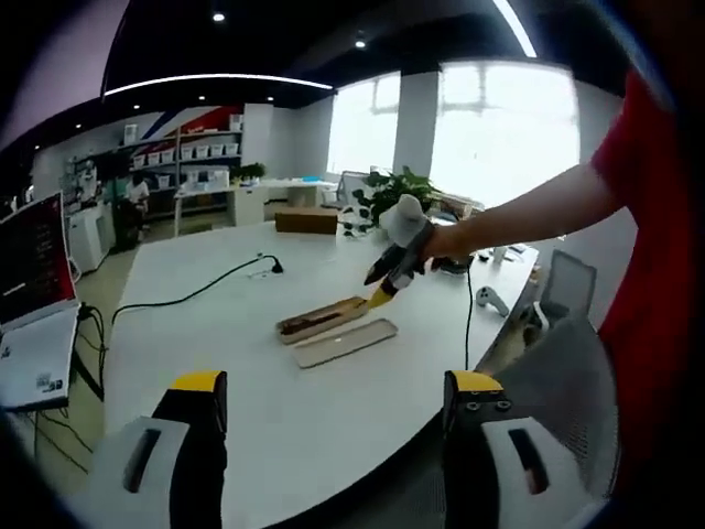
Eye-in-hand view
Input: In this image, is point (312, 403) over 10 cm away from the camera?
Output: Yes
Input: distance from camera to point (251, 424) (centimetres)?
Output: 26.8 cm
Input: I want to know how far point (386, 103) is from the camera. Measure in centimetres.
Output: 311.9 cm
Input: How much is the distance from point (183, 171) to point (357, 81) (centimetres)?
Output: 437.7 cm
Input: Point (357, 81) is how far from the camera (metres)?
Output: 3.448 m
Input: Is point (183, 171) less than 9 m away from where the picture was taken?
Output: Yes
